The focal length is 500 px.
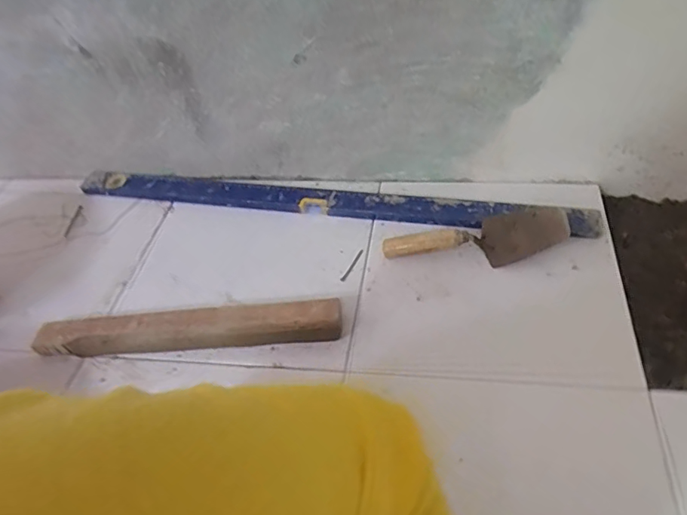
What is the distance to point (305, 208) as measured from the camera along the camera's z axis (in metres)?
0.921

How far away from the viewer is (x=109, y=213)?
3.358 ft

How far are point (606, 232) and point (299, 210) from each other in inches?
20.98

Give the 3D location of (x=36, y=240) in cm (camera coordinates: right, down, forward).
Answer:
(-60.3, -3.4, 105.4)

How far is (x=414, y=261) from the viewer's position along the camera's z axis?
812mm

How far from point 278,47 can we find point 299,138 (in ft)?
0.591

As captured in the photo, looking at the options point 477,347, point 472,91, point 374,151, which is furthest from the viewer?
point 374,151

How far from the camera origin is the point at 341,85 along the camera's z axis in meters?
0.810

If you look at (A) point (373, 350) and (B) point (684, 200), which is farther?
(B) point (684, 200)

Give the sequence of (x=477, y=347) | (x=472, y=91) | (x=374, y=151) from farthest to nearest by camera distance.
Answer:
(x=374, y=151) > (x=472, y=91) > (x=477, y=347)

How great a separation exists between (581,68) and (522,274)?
32.7 cm

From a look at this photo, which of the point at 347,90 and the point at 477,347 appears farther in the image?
the point at 347,90

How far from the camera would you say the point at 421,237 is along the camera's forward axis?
2.589 ft

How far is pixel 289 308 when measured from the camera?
75.0 centimetres

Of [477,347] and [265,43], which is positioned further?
[265,43]

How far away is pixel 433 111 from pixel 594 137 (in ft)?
0.908

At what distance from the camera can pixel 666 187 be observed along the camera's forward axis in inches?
32.68

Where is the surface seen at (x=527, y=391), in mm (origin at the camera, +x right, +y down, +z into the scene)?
(246, 179, 644)

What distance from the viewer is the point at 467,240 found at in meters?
0.777

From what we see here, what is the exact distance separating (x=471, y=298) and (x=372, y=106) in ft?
1.175

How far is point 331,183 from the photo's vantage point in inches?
38.26

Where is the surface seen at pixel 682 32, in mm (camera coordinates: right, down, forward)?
(495, -328, 668)

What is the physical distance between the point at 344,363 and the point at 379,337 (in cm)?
6.5
